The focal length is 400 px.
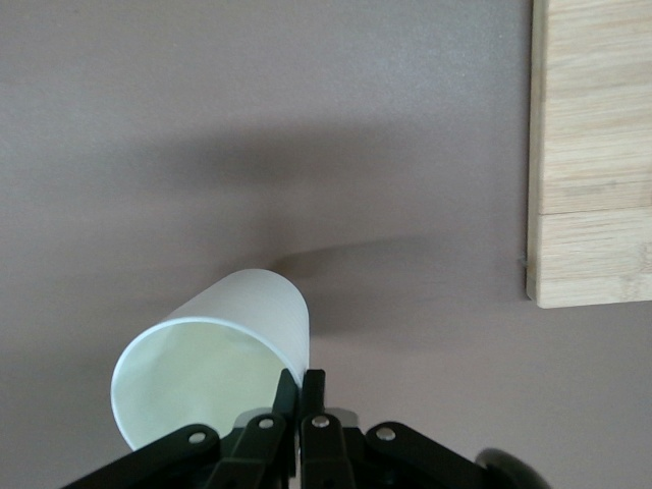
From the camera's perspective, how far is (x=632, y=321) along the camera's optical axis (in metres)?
0.23

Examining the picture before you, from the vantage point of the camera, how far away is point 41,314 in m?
0.26

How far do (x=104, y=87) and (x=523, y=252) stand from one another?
0.25 meters

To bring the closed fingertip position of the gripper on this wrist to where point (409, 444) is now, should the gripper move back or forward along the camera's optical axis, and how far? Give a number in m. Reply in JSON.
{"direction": "back", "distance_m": 0.060}

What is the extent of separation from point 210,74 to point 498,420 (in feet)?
0.90

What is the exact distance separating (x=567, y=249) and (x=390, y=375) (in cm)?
12.8

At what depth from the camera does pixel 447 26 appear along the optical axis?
191 millimetres

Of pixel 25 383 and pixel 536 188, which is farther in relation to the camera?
pixel 25 383

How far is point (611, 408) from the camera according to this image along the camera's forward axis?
0.25 metres

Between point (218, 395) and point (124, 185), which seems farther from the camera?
point (124, 185)

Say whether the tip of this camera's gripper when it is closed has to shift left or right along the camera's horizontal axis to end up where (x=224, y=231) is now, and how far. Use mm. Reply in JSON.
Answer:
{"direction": "left", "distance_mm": 50}

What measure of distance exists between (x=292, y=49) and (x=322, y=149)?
0.169 ft

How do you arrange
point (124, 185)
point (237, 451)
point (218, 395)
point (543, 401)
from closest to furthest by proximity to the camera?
1. point (237, 451)
2. point (218, 395)
3. point (124, 185)
4. point (543, 401)

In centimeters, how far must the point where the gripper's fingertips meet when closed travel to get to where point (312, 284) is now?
8.2

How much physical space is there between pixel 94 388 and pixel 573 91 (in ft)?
1.11

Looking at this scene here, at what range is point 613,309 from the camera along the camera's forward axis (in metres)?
0.23

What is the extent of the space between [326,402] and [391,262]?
10.8 cm

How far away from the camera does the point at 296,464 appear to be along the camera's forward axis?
0.13m

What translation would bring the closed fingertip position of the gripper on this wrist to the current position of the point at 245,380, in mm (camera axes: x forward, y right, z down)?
(49, -34, 13)

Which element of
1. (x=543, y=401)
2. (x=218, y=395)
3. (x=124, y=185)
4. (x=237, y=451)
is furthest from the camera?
(x=543, y=401)

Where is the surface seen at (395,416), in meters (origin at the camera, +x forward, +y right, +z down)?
(0.264, 0.045, 0.114)

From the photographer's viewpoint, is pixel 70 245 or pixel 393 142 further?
pixel 70 245

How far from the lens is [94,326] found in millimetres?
255

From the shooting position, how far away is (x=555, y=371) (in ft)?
0.81

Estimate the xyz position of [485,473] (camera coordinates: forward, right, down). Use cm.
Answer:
(9.3, 3.7, 5.4)

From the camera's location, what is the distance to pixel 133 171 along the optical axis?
22.2 cm

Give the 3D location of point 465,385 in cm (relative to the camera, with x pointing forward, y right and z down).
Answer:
(25.3, 8.8, 9.0)
